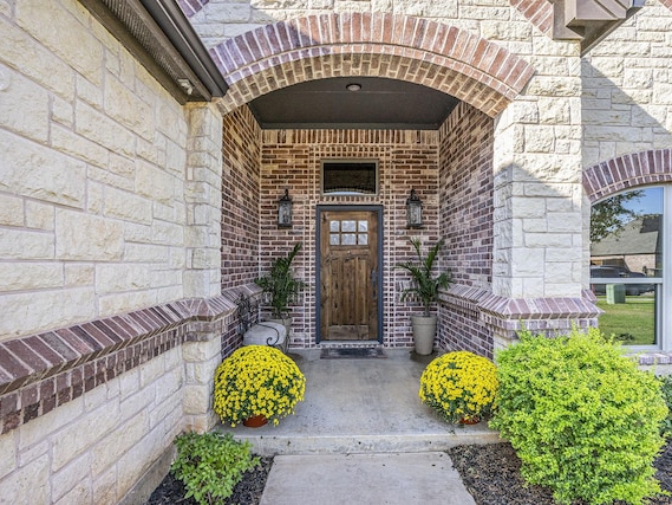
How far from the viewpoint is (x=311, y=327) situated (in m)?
5.45

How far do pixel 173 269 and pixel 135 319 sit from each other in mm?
621

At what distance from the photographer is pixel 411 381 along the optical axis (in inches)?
157

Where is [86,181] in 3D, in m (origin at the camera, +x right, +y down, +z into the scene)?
(-1.21, -0.35, 1.81)

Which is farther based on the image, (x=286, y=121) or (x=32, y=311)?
(x=286, y=121)

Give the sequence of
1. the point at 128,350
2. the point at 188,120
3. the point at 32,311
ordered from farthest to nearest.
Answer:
the point at 188,120, the point at 128,350, the point at 32,311

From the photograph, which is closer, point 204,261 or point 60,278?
point 60,278

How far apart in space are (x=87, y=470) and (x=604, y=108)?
4.99 m

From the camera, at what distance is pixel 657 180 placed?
3647 mm

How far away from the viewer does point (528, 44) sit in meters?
2.98

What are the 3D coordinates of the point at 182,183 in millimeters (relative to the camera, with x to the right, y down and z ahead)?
(-1192, -534, 2884)

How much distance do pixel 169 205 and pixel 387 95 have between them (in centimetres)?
296

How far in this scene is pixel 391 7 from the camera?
2887 mm

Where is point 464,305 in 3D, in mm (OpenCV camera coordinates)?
(1417, 583, 4009)

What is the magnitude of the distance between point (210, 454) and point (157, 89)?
2450 mm

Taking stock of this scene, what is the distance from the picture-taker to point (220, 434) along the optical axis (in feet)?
9.23

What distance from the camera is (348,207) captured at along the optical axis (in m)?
5.45

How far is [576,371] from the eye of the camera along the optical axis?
2.35 m

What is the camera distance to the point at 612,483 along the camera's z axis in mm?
2109

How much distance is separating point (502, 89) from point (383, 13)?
1.14 meters

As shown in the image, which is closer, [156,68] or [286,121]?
[156,68]

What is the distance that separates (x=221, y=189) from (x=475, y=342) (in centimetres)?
295

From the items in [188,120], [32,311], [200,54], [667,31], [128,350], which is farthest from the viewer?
[667,31]
